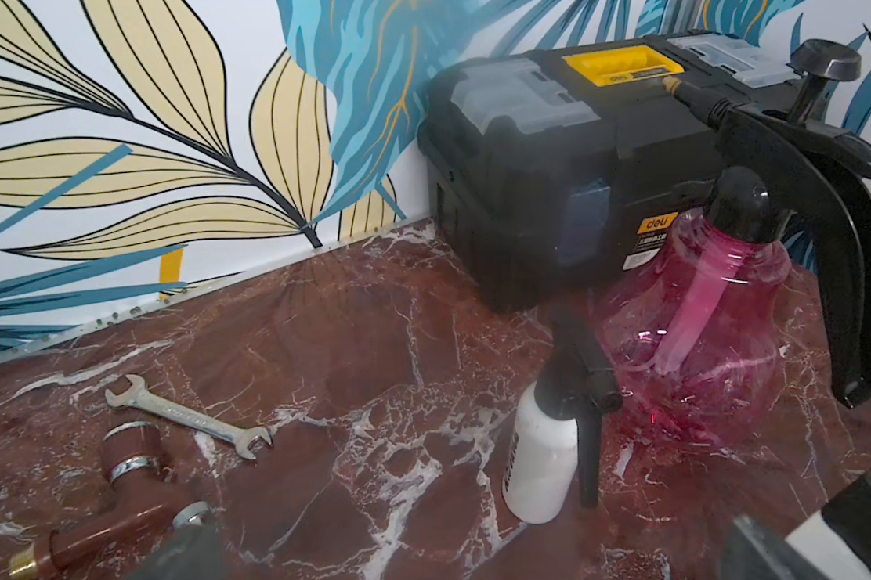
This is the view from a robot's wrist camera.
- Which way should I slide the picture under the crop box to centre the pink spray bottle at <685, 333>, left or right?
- left
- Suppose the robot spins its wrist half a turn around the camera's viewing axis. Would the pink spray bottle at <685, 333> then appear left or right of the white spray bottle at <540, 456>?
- left
